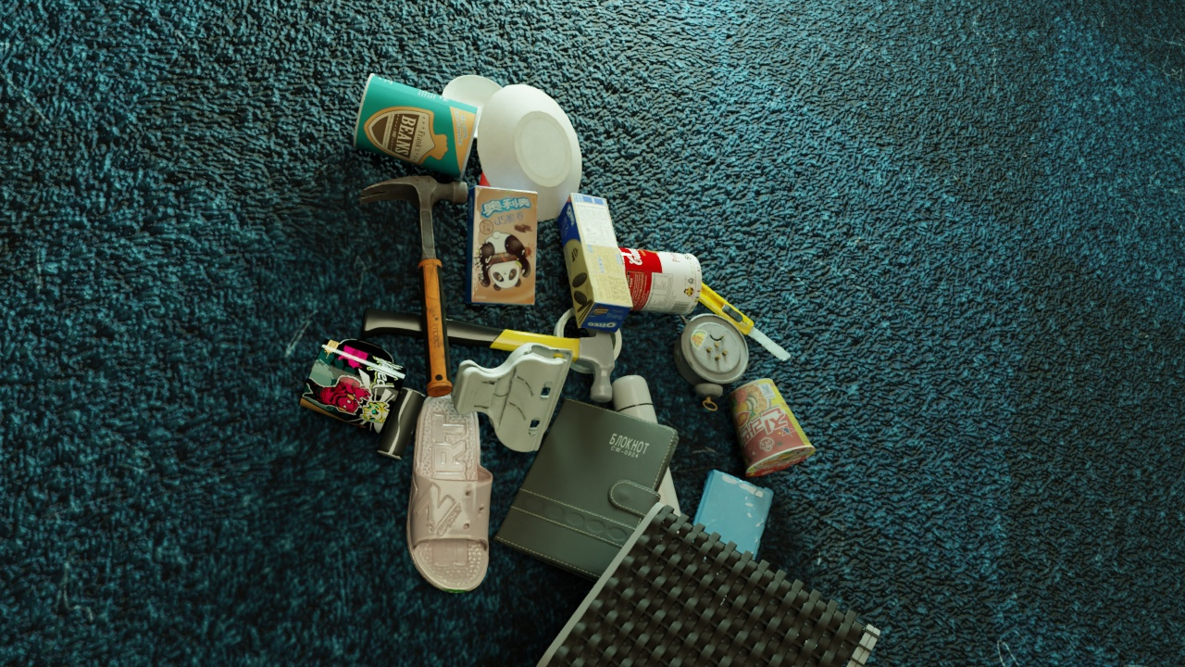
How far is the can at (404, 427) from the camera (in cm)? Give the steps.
Opposite edges: (413, 389), (388, 457)
True size across the view ~ 8.5 cm
Size in the image = sqrt((413 - 388)**2 + (457 - 389)**2) = 72 px
Focal length ~ 850 px
Distance = focal length * true size / size in the image = 850 * 8.5 / 72 = 100.3 cm
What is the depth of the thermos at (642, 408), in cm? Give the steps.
Opposite edges: (636, 375), (677, 515)
True size across the view ~ 18.8 cm
Size in the image = sqrt((677 - 636)**2 + (515 - 375)**2) = 146 px
Distance = focal length * true size / size in the image = 850 * 18.8 / 146 = 109.5 cm
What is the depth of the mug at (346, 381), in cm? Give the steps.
Opposite edges: (313, 363), (397, 396)
True size across the view ~ 10.6 cm
Size in the image = sqrt((397 - 313)**2 + (396 - 363)**2) = 90 px
Distance = focal length * true size / size in the image = 850 * 10.6 / 90 = 100.1 cm
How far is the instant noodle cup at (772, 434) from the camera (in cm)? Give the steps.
Opposite edges: (755, 380), (782, 469)
True size across the view ~ 12.8 cm
Size in the image = sqrt((782 - 755)**2 + (469 - 380)**2) = 93 px
Distance = focal length * true size / size in the image = 850 * 12.8 / 93 = 117.0 cm
